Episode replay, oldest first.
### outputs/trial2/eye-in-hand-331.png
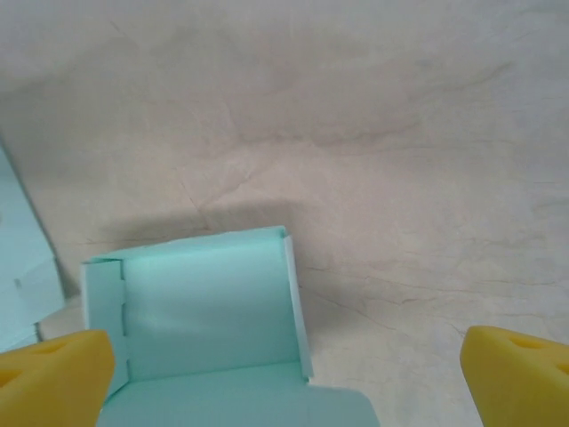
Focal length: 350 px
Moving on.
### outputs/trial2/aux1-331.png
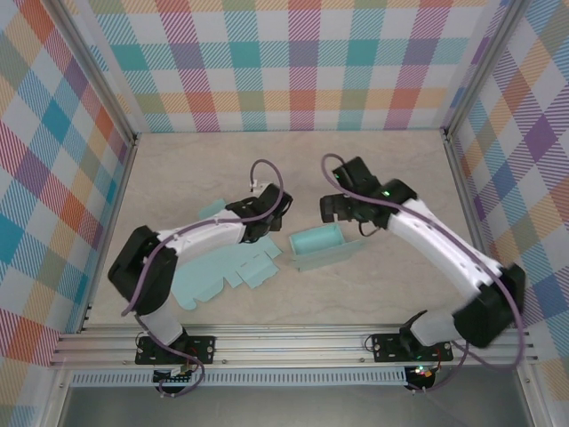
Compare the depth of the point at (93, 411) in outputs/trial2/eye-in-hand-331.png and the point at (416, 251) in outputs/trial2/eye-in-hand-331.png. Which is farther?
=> the point at (416, 251) in outputs/trial2/eye-in-hand-331.png
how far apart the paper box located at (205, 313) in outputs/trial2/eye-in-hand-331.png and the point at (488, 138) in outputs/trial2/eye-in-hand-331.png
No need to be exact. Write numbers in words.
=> two hundred seventy-nine millimetres
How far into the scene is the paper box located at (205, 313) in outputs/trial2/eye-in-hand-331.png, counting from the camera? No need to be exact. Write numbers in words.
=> two hundred eighty-three millimetres
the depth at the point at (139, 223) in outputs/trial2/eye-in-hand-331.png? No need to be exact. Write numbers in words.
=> two hundred ninety-three millimetres
